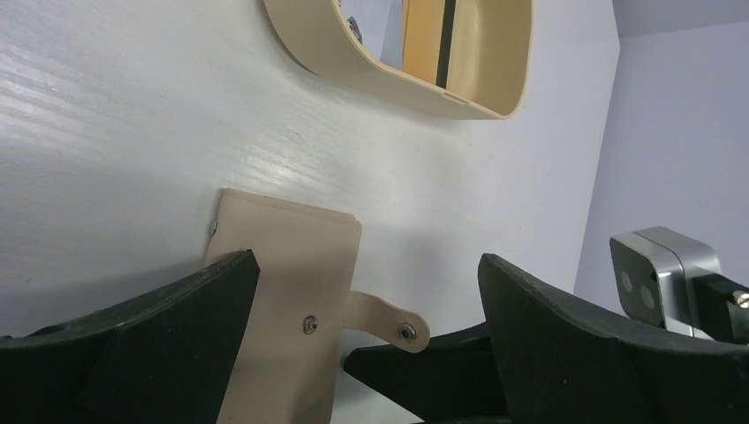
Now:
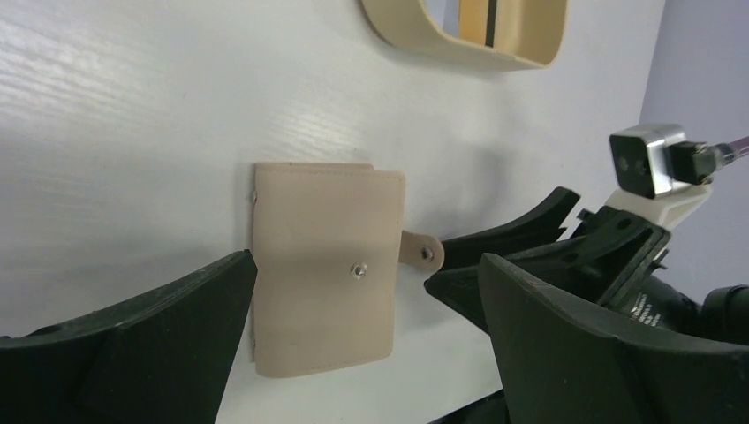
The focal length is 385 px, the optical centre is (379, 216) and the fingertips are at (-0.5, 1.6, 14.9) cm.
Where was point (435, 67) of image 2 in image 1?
[371, 106]
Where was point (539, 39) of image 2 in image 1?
[496, 87]
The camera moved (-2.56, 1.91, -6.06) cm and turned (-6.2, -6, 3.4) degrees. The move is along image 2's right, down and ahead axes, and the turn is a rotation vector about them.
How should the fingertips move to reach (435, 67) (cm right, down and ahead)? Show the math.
Match in image 1: (371, 106)
Lens distortion: small
Without the rotation = (371, 106) rotated by (6.2, 6, -3.4) degrees = (404, 58)
Parallax in x = 404 − 435 = -31 px
Pixels from centre = 404 − 379 = 25 px
Depth = (focal length × move right − pixels from centre × move ahead) ÷ parallax = (385 × (-2.56) − 25 × (-6.06)) ÷ (-31) = (-985.6 − (-151.5)) ÷ (-31) = -834.1 ÷ (-31) = 26.9 cm
Right of the camera = (x − centre x) × depth ÷ focal length = (435 − 379) × 26.9 ÷ 385 = 3.9 cm
Down from the camera = (y − centre y) × depth ÷ focal length = (67 − 216) × 26.9 ÷ 385 = -10.4 cm
Offset = (right, down, depth) − fingertips = (3.9, -10.4, 26.9) − (-0.5, 1.6, 14.9) = (4.4, -12.0, 12.0) cm
Between the fingers? no
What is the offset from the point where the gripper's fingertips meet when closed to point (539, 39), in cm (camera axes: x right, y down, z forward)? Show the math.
Match in image 1: (496, 87)
Lens distortion: small, but there's too little parallax to triangulate reliably
Depth by eye ≈ 31.1 cm
Right of the camera ≈ 13.0 cm
Down from the camera ≈ -14.5 cm
Offset = (right, down, depth) − fingertips = (13.0, -14.5, 31.1) − (-0.5, 1.6, 14.9) = (13.5, -16.1, 16.2) cm
Between the fingers? no
